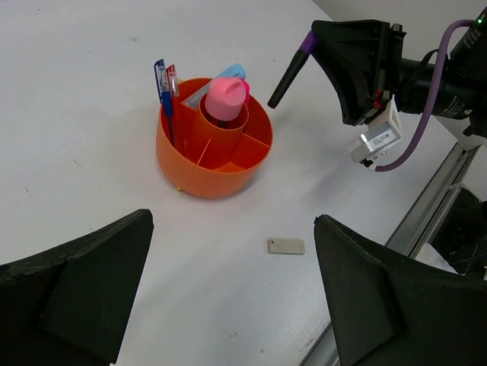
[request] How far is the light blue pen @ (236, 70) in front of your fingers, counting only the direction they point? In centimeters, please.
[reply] 27 cm
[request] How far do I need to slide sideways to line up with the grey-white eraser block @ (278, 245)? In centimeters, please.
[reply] Right 5 cm
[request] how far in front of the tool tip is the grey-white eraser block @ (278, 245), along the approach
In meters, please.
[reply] 0.12 m
